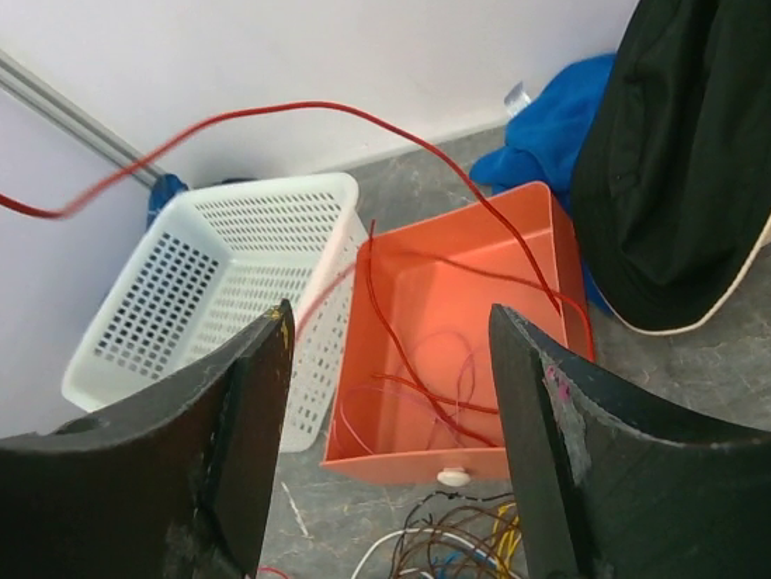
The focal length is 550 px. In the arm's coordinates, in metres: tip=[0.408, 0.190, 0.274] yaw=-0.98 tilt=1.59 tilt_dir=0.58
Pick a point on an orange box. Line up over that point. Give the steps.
Orange box: at (388, 437)
Where the gripper would land: (644, 529)
Gap right in the picture ≈ -0.172 m
Gap up in the picture ≈ 0.091 m
Picture right, in the arm's axes = (cos(yaw), sin(yaw)) = (cos(-0.98), sin(-0.98)) = (0.557, -0.830)
Picture up, in the arm's axes = (-sin(yaw), cos(yaw)) = (0.830, 0.557)
Move = gap right × picture right + gap up × picture up = -0.172 × (0.557, -0.830) + 0.091 × (0.830, 0.557) = (-0.020, 0.193) m
New position = tip + move = (0.408, 0.190) + (-0.020, 0.193) = (0.388, 0.383) m
Distance to move = √((-0.020)² + 0.193²) = 0.194 m
Lined up before the move (within 0.02 m)? 0.194 ≥ 0.02, so no
